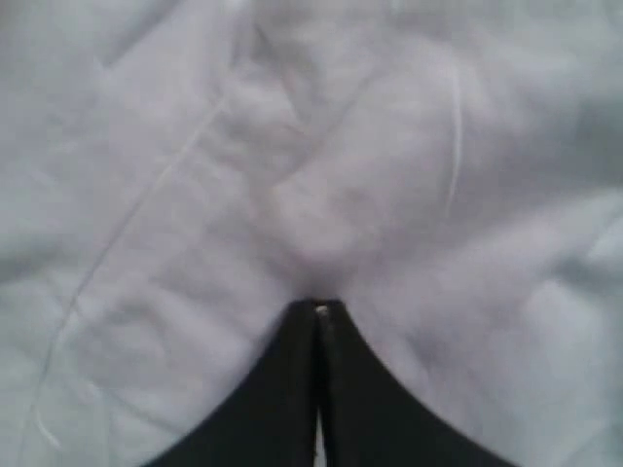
Looking at the surface at [297, 350] and the surface at [493, 360], the camera sits closer to the surface at [297, 350].
Measured from the camera, the farther of the surface at [214, 106] and the surface at [491, 407] is the surface at [491, 407].
The distance between the lens and the surface at [314, 398] is 9.8 centimetres.
In this image, the depth of the surface at [564, 162] is roughly 10.9 centimetres.
